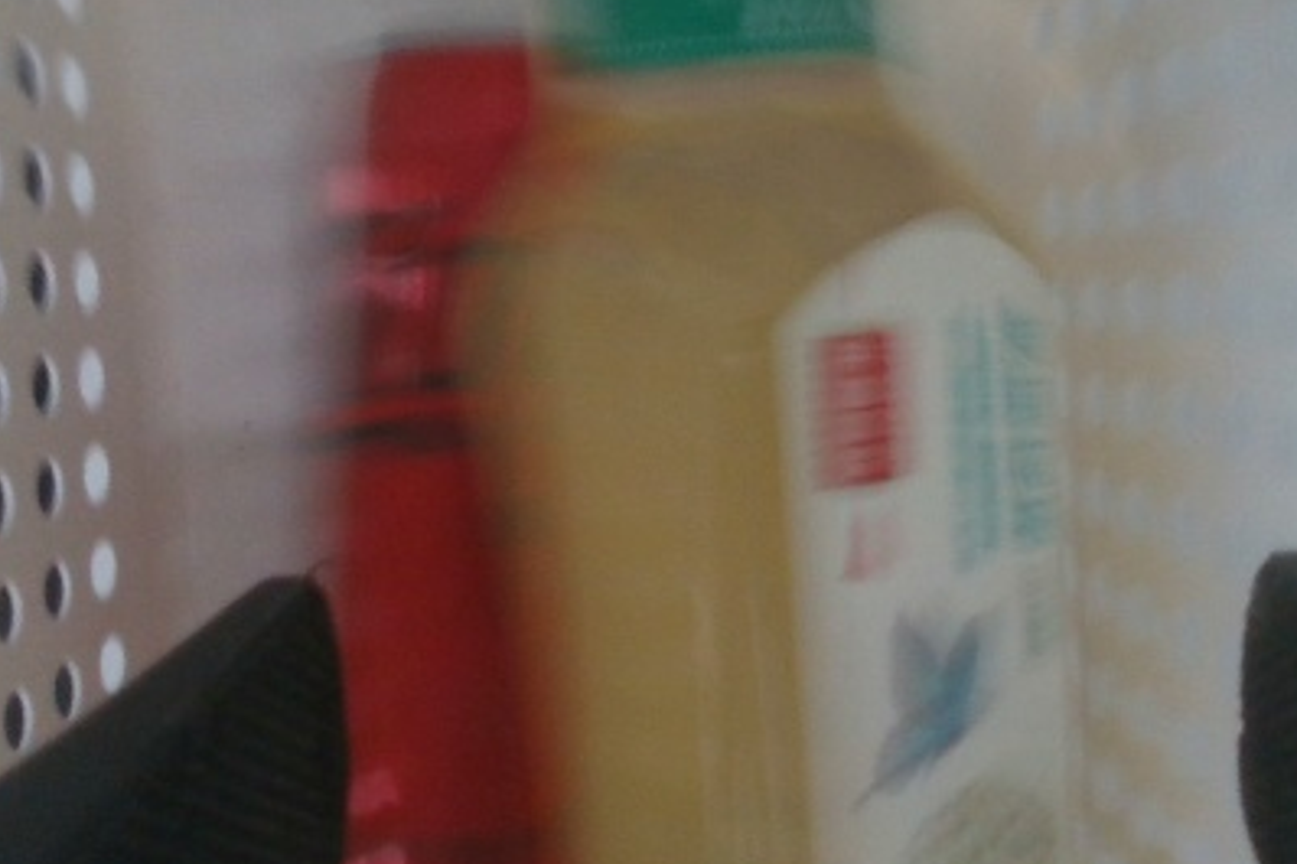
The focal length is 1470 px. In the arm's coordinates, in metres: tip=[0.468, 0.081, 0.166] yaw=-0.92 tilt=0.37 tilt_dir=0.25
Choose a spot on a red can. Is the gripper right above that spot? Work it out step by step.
Red can: pixel (422, 497)
Spot straight below the gripper: (688, 527)
Offset right in the picture ≈ -0.037 m
Offset up in the picture ≈ 0.001 m
Picture right, in the arm's axes = (cos(yaw), sin(yaw)) = (cos(-0.92), sin(-0.92)) = (0.606, -0.796)
Picture up, in the arm's axes = (-sin(yaw), cos(yaw)) = (0.796, 0.606)
Move = offset right × picture right + offset up × picture up = -0.037 × (0.606, -0.796) + 0.001 × (0.796, 0.606) = (-0.022, 0.030) m
New position = tip + move = (0.468, 0.081) + (-0.022, 0.030) = (0.446, 0.111) m
Length of the move = √((-0.022)² + 0.030²) = 0.037 m
Lined up (within 0.02 m)? 0.037 ≥ 0.02, so no
